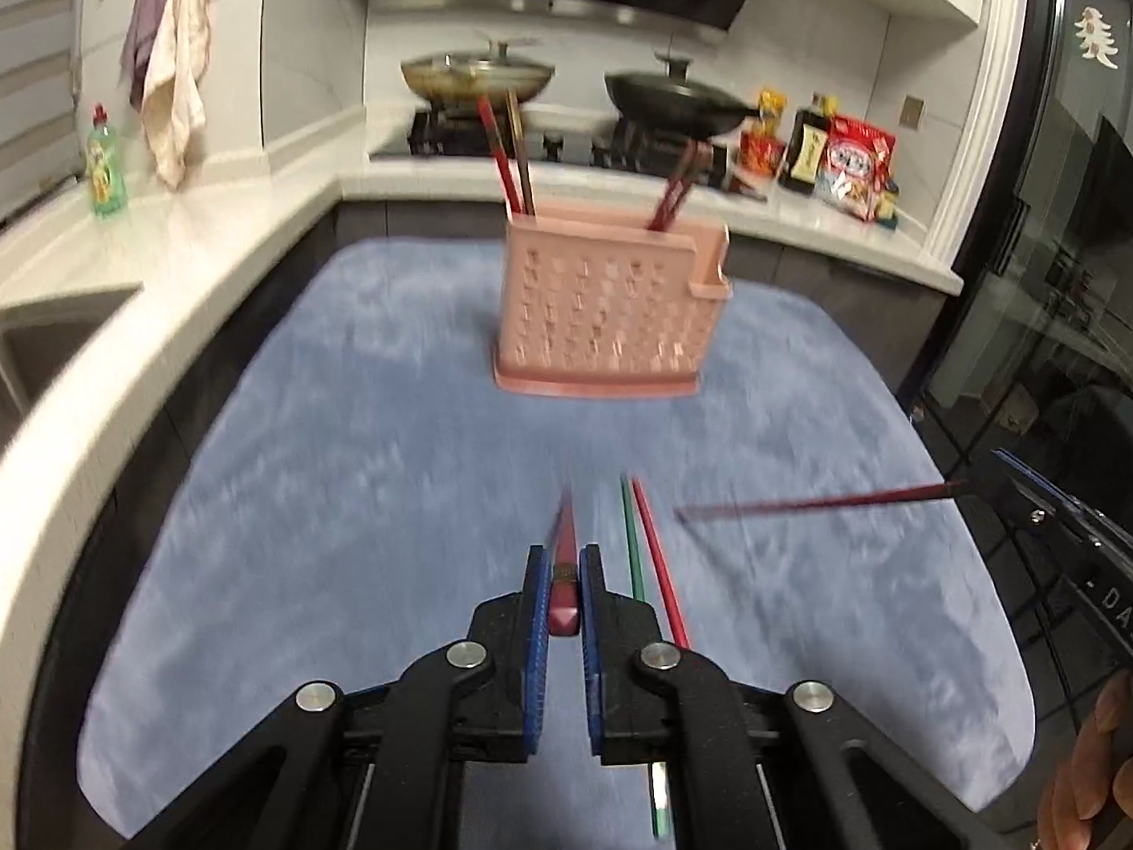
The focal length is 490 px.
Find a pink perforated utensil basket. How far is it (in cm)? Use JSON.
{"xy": [609, 309], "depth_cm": 36.6}
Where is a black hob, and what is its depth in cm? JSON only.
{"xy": [627, 146], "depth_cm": 91.1}
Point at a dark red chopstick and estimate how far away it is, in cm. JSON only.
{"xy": [484, 107], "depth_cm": 29.3}
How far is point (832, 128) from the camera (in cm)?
91.3
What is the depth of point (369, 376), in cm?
39.6
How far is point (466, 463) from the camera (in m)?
0.344
